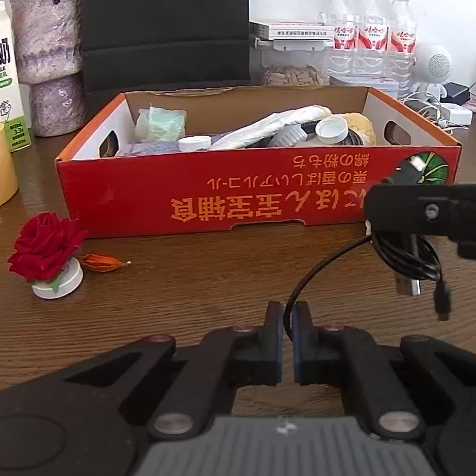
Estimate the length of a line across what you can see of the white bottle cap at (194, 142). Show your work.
Actual size ≈ 3.0 cm
Endpoints: (178, 145), (211, 141)
Size in the image = √((211 − 178)² + (145 − 141)²) = 33 px
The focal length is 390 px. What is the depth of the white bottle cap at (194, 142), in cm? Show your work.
Depth = focal length × actual size / size in the image = 390 × 3.0 / 33 = 35.5 cm
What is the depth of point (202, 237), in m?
0.299
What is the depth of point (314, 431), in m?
0.057
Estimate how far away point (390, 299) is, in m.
0.245
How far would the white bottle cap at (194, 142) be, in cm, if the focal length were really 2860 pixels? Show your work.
Depth = focal length × actual size / size in the image = 2860 × 3.0 / 33 = 260.0 cm
